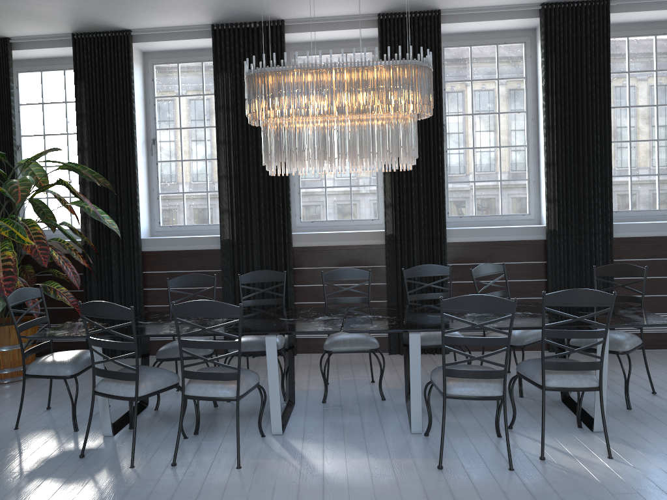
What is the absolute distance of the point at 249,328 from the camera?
144 inches

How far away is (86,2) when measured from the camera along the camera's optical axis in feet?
16.4

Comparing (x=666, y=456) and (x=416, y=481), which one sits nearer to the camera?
(x=416, y=481)

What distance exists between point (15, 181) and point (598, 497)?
4656mm

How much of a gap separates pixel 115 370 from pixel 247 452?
2.51m

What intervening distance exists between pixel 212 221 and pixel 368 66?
3115 millimetres

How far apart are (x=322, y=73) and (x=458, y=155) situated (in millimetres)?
2651

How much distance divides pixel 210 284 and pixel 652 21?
497 centimetres

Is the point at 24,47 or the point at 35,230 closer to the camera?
the point at 35,230

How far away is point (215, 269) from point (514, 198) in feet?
10.3

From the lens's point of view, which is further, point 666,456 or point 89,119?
point 89,119

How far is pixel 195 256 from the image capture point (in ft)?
19.2

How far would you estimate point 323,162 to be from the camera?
3777 millimetres

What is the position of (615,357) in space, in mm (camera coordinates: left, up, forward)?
(-2577, -1195, 5267)

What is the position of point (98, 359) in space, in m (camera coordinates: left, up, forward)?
(1.49, -0.84, 3.66)

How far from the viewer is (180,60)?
20.2ft

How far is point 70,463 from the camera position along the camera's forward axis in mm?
3374

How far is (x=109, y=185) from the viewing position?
5.52 meters

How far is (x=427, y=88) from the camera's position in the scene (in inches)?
147

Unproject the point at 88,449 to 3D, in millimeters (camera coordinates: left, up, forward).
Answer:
(1515, -1380, 3575)

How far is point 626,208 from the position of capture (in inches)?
229

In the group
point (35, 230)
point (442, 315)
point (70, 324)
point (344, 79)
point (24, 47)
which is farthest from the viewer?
point (24, 47)

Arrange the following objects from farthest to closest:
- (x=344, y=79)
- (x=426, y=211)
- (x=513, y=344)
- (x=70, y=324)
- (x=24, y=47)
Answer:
(x=24, y=47) > (x=426, y=211) > (x=513, y=344) > (x=70, y=324) > (x=344, y=79)
